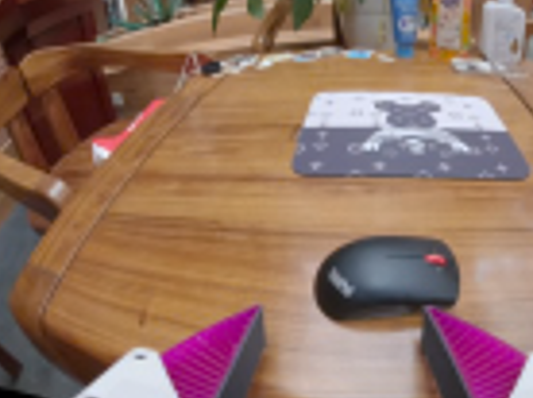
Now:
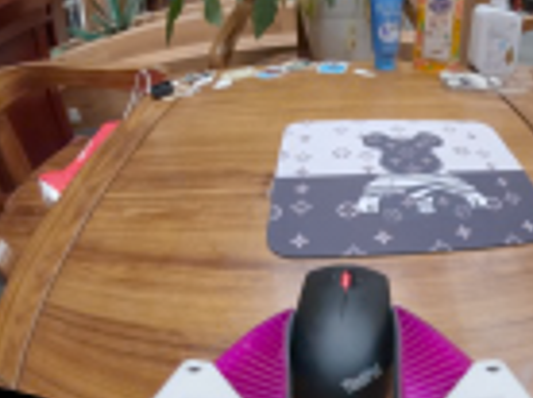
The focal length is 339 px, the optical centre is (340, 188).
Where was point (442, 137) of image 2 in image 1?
[441, 105]
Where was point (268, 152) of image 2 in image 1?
[298, 111]
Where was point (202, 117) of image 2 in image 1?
[246, 88]
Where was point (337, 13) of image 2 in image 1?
[368, 10]
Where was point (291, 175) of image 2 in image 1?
[315, 126]
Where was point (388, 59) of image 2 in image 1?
[407, 48]
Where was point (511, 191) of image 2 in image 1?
[492, 144]
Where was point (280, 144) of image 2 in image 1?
[308, 106]
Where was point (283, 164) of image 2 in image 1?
[310, 119]
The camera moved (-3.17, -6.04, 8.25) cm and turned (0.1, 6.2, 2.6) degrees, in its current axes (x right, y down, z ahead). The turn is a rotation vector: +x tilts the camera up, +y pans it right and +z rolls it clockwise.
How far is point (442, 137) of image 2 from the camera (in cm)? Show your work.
In image 1: (441, 105)
Lens distortion: too large to triangulate
Depth by eye ≈ 37.5 cm
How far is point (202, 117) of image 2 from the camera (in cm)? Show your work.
In image 1: (246, 88)
Lens distortion: too large to triangulate
Depth by eye ≈ 43.0 cm
